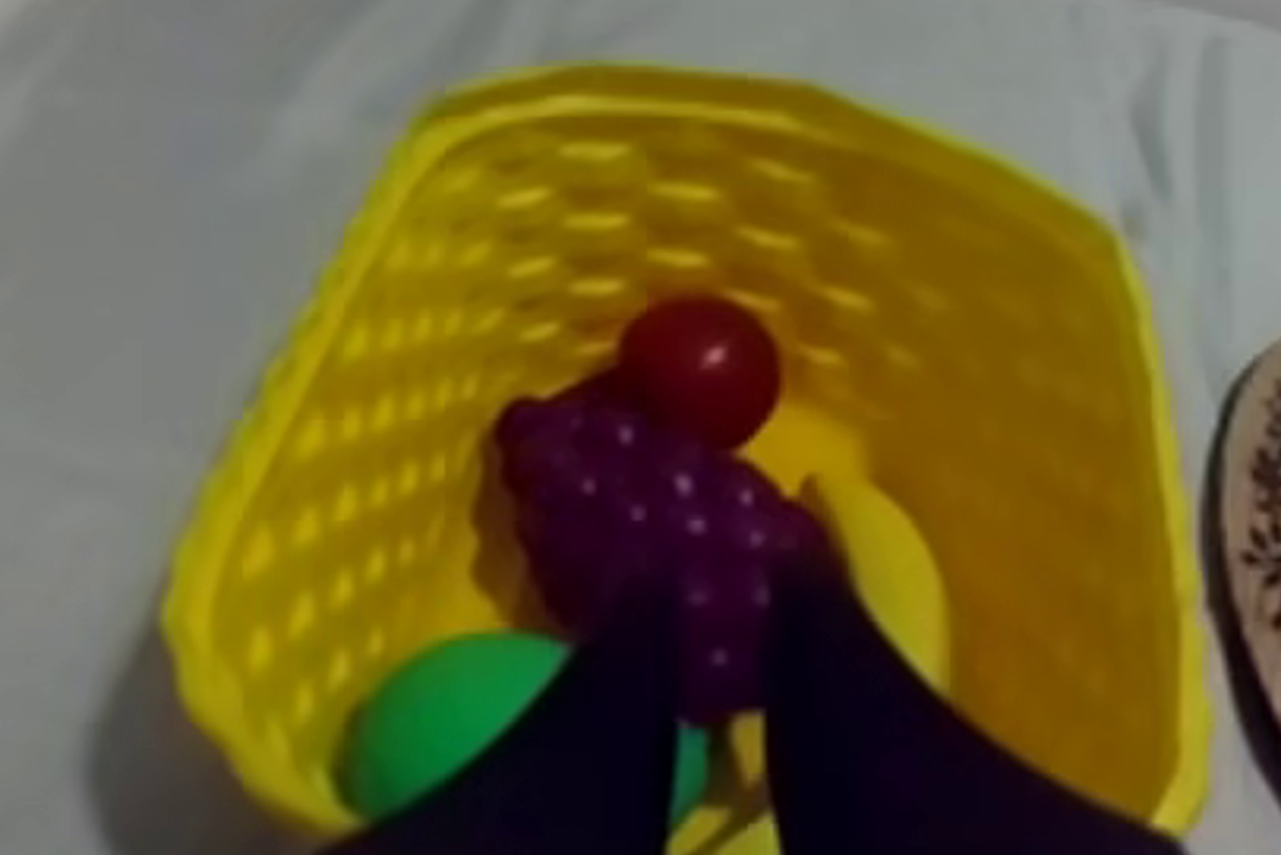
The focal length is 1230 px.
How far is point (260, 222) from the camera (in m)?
0.441
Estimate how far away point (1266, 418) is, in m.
0.399
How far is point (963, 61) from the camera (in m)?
0.571
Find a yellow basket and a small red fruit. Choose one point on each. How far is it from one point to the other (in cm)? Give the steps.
Yellow basket: at (1030, 345), depth ≈ 32.1 cm
Small red fruit: at (698, 367), depth ≈ 33.9 cm
Gap across the image ≈ 8.9 cm
Depth gap = 33.9 - 32.1 = 1.8 cm
Straight-line distance = sqrt(gap across the image^2 + depth gap^2) = sqrt(8.9^2 + 1.8^2) = 9.1 cm
